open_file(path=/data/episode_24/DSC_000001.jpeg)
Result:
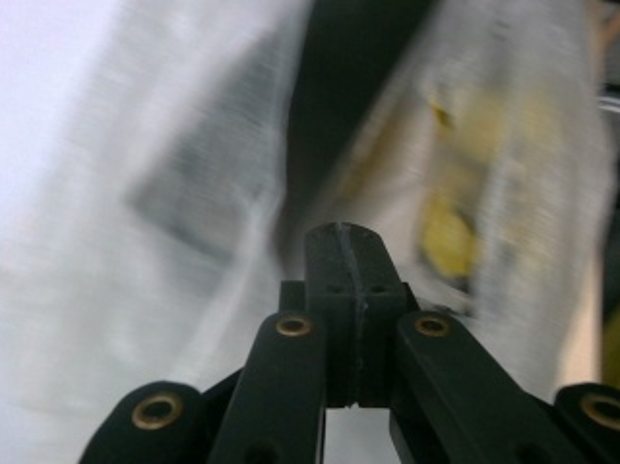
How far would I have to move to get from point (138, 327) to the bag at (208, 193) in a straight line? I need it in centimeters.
roughly 6.4 cm
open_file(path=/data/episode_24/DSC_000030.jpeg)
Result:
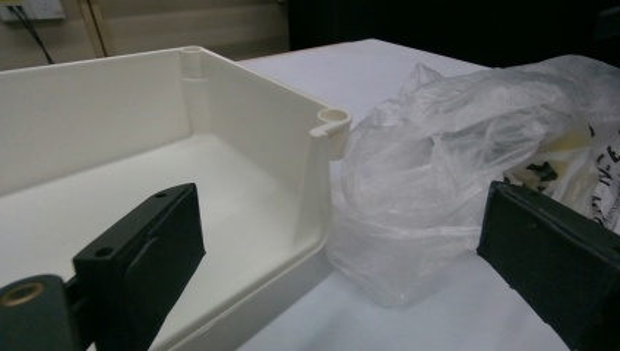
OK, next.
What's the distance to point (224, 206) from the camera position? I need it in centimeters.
roughly 22.7 cm
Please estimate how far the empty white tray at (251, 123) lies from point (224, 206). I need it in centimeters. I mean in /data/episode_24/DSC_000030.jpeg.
roughly 6.9 cm
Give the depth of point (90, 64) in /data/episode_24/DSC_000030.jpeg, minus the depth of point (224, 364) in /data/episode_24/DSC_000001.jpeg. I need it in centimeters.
7.8 cm
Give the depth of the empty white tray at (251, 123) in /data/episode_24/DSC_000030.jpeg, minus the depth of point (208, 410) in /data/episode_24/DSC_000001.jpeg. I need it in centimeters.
18.9 cm
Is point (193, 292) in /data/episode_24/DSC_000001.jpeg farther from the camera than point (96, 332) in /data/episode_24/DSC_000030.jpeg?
yes
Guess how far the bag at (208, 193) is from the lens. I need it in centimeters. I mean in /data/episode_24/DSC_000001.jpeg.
roughly 18.6 cm
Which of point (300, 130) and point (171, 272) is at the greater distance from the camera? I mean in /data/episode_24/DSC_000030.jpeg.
point (300, 130)
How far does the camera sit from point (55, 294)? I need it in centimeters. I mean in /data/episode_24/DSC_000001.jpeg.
roughly 15.9 cm
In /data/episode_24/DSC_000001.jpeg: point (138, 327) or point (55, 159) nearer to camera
point (138, 327)
